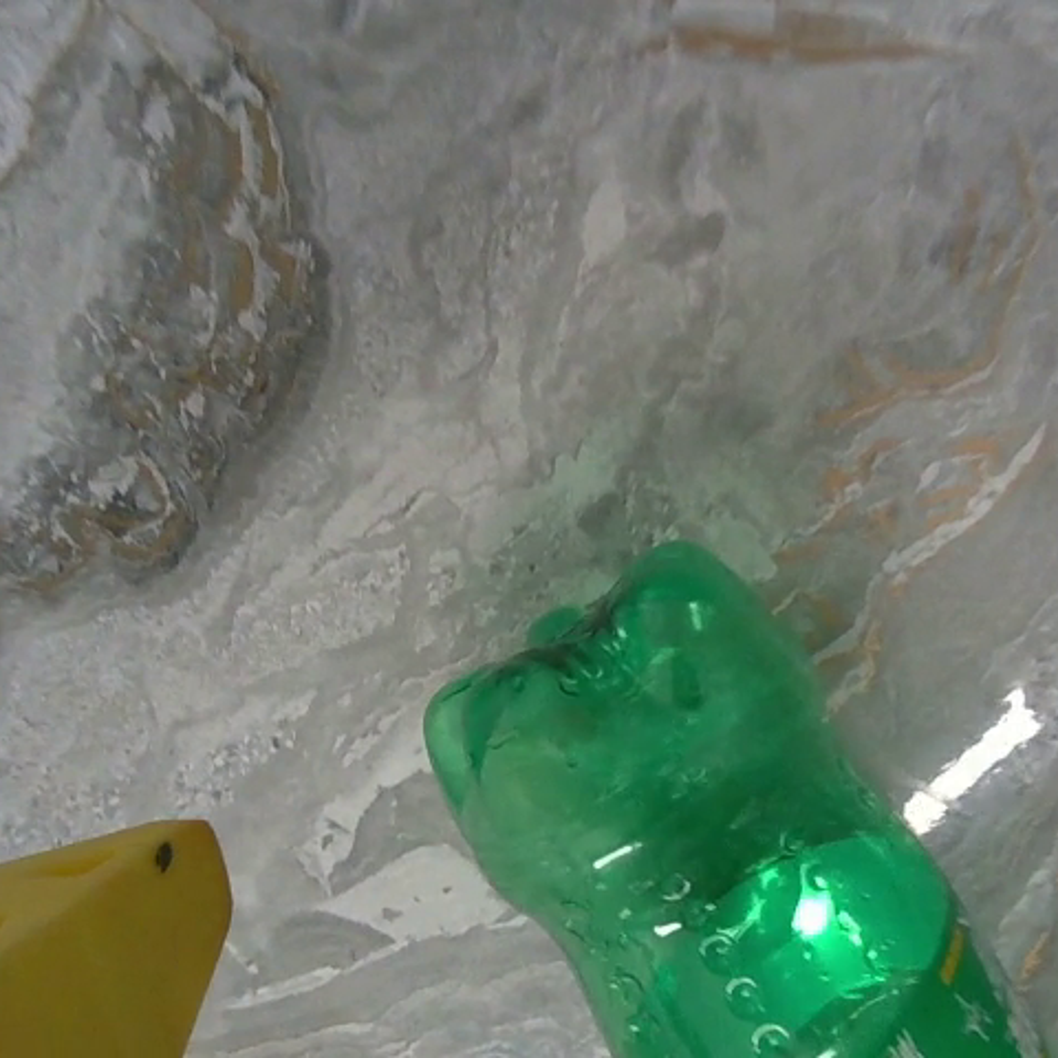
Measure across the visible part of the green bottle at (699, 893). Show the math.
True size ~ 5.3 cm
Opposite edges: (576, 971), (868, 789)
Size in the image = sqrt((868 - 576)**2 + (971 - 789)**2) = 344 px
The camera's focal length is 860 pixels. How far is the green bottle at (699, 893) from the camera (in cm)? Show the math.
Depth = focal length * true size / size in the image = 860 * 5.3 / 344 = 13.2 cm
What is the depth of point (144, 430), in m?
0.173
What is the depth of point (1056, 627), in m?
0.167
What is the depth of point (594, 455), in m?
0.169
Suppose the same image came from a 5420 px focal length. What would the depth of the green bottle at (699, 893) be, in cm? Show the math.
Depth = focal length * true size / size in the image = 5420 * 5.3 / 344 = 83.5 cm
